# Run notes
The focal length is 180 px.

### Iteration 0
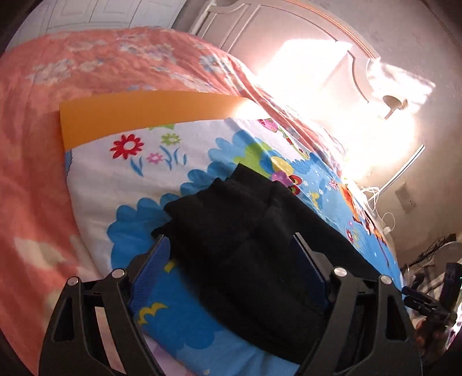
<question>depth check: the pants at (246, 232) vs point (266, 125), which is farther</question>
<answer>point (266, 125)</answer>
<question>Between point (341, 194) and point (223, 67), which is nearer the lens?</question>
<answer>point (341, 194)</answer>
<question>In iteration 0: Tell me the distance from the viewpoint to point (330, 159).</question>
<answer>57.5 cm</answer>
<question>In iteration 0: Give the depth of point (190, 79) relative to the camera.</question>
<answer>48.3 cm</answer>

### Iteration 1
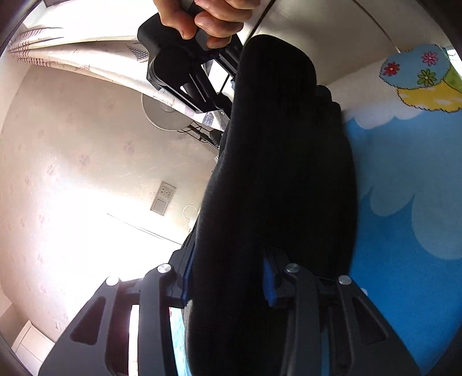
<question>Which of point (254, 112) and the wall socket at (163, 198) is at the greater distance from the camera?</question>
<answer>the wall socket at (163, 198)</answer>
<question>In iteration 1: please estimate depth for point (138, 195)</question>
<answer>89.5 cm</answer>
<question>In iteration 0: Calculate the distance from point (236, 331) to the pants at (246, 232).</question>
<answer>9.8 cm</answer>
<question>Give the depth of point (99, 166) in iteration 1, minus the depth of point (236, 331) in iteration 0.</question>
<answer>71.0 cm</answer>
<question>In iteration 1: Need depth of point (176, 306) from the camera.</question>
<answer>6.0 cm</answer>
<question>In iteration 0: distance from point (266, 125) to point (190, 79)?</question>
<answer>28.7 cm</answer>
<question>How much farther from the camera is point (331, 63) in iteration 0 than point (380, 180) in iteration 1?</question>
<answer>54.4 cm</answer>
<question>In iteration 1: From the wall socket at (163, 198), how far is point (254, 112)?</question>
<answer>92.2 cm</answer>
